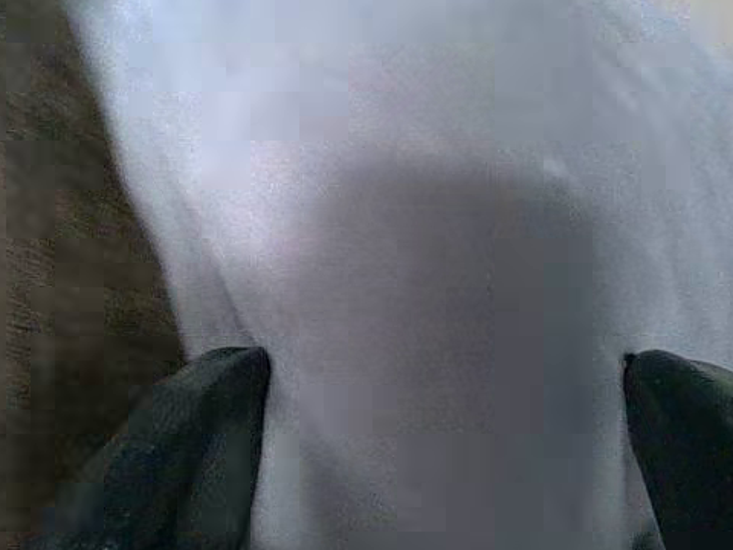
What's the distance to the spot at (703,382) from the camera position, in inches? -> 3.2 inches
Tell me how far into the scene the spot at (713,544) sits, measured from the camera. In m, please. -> 0.071 meters
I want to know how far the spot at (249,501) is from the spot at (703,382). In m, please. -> 0.071 meters
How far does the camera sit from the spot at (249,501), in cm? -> 10.0 centimeters
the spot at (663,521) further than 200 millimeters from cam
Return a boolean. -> false
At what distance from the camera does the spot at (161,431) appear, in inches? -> 2.9 inches
